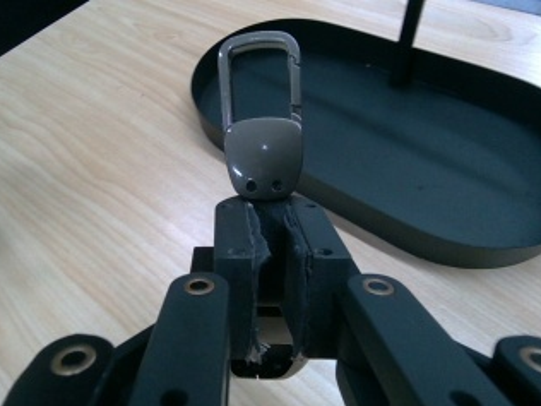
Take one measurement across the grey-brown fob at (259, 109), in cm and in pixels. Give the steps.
True size ≈ 3.6 cm
Endpoints: (258, 31), (262, 199)
Size in the image = √((262 - 258)² + (199 - 31)²) = 168 px
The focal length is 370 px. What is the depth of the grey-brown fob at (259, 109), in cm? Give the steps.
Depth = focal length · true size / size in the image = 370 · 3.6 / 168 = 7.9 cm
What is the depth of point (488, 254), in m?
0.209
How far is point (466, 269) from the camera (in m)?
0.227
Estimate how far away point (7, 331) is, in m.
0.246
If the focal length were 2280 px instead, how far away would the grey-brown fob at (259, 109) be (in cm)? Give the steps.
Depth = focal length · true size / size in the image = 2280 · 3.6 / 168 = 48.9 cm
